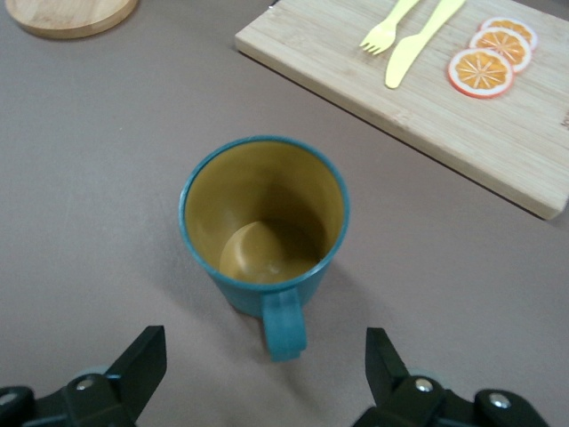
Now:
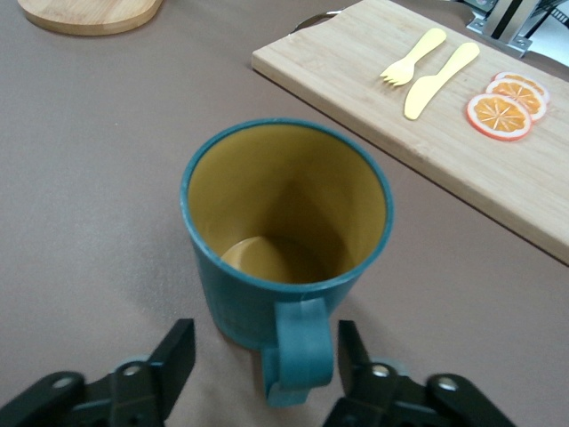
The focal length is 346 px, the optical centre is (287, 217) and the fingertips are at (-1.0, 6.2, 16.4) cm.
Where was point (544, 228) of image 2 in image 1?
[516, 185]
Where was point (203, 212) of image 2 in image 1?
[199, 221]
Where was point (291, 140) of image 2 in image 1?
[266, 152]
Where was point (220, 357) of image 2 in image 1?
[233, 325]
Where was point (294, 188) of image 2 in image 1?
[277, 184]
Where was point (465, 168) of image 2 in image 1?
[443, 133]
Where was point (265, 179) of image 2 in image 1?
[252, 180]
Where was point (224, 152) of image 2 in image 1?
[212, 170]
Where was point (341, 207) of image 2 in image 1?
[317, 199]
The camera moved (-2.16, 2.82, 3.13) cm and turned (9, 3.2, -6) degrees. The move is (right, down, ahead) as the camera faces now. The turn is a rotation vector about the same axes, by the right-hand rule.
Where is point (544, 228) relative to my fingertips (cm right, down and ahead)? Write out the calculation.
Match in image 1: (516, 185)
Lens distortion: small
Without the rotation = (516, 185) rotated by (-9, -3.2, 6) degrees = (489, 262)
Disparity in x = 489 - 544 = -55 px
Pixels from centre = 489 - 287 = 202 px
Depth = (focal length * move right - pixels from centre * move ahead) / disparity = (346 * (-2.16) - 202 * 3.13) / (-55) = (-747.36 - 632.26) / (-55) = -1379.62 / (-55) = 25.1 cm
Right of the camera ~ 18.9 cm
Down from the camera ~ 0.8 cm
Offset = (right, down, depth) - fingertips = (18.9, 0.8, 25.1) - (-1.0, 6.2, 16.4) = (19.9, -5.4, 8.7) cm
Between the fingers? no
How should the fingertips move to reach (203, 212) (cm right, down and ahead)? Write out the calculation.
Match in image 1: (199, 221)
Lens distortion: small
Without the rotation = (199, 221) rotated by (-9, -3.2, 6) degrees = (174, 266)
Disparity in y = 266 - 212 = 54 px
Pixels from centre = 266 - 217 = 49 px
Depth = (focal length * move down - pixels from centre * move ahead) / disparity = (346 * 2.82 - 49 * 3.13) / 54 = (975.72 - 153.37) / 54 = 822.35 / 54 = 15.2 cm
Right of the camera = (x - centre x) * depth / focal length = (203 - 287) * 15.2 / 346 = -3.7 cm
Down from the camera = (y - centre y) * depth / focal length = (212 - 217) * 15.2 / 346 = -0.2 cm
Offset = (right, down, depth) - fingertips = (-3.7, -0.2, 15.2) - (-1.0, 6.2, 16.4) = (-2.7, -6.4, -1.2) cm
Between the fingers? no
